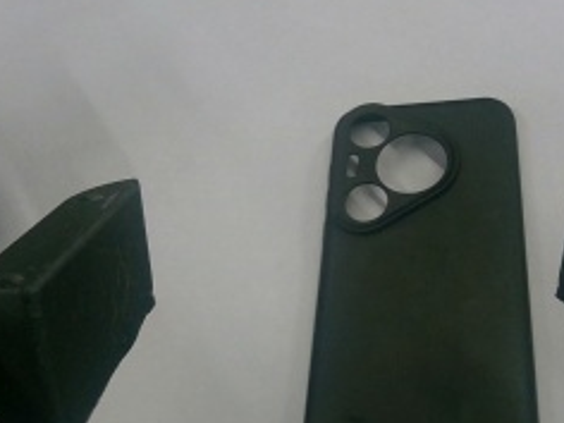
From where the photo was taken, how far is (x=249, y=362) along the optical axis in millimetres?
206

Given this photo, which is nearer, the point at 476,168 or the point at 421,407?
the point at 421,407

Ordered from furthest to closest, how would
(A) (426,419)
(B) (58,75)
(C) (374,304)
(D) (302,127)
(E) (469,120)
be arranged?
(B) (58,75)
(D) (302,127)
(E) (469,120)
(C) (374,304)
(A) (426,419)

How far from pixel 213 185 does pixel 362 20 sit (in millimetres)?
118

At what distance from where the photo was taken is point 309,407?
0.596 feet

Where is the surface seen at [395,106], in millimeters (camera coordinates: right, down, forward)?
(51, -47, 228)

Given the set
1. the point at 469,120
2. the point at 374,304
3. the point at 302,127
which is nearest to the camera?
the point at 374,304

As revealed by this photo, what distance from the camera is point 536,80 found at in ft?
0.732

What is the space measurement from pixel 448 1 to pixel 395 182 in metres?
0.112

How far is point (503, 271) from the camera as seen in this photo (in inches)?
7.09

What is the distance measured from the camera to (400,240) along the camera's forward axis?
198mm

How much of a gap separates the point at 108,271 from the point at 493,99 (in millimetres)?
184

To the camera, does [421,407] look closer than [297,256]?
Yes

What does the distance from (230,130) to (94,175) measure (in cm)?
7.8

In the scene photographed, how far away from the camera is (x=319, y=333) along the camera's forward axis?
0.193 metres

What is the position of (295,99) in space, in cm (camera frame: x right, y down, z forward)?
(0.7, -5.6, 26.2)

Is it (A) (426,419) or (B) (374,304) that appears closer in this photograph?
(A) (426,419)

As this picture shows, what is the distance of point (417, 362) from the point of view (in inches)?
6.90

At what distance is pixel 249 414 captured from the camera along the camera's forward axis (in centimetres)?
19.6

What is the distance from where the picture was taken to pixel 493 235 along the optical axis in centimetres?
18.7

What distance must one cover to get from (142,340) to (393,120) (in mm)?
143

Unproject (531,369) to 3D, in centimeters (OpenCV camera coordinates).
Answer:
(8.2, 5.2, 16.4)

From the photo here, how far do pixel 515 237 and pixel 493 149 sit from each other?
0.040 metres
